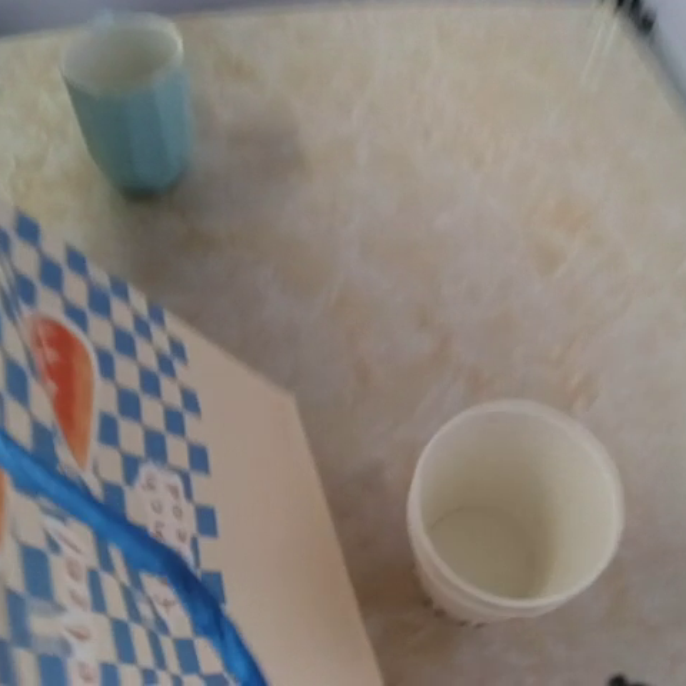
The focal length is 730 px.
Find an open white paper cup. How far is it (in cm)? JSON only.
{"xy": [513, 510], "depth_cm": 39.3}
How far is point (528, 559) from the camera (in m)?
0.401
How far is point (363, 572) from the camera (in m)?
0.393
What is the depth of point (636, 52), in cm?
68.7
